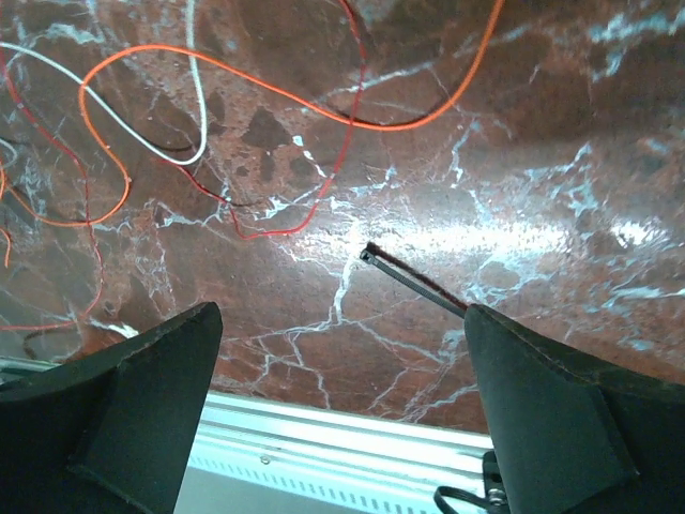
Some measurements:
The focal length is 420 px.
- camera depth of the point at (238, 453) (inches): 16.6
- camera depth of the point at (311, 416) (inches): 13.8
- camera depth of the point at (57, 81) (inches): 10.7
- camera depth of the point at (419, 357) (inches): 10.8
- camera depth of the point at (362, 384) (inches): 12.2
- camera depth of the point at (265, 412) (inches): 14.7
